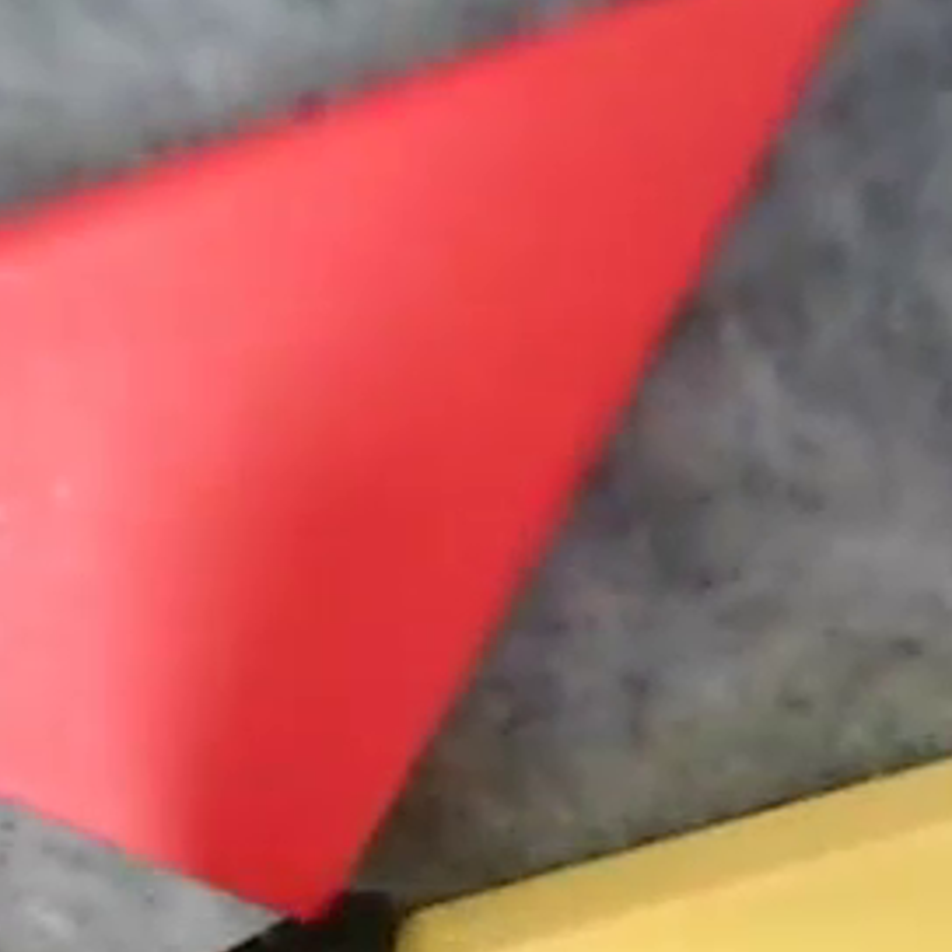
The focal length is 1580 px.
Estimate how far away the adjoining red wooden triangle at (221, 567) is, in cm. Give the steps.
Real size ≈ 4.7 cm
Edges: (87, 189), (335, 888)
Size in the image = √((335 − 87)² + (888 − 189)²) = 742 px
Distance = focal length × real size / size in the image = 1580 × 4.7 / 742 = 10.0 cm
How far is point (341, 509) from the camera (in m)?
0.10
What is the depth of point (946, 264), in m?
0.09
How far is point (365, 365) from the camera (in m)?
0.09
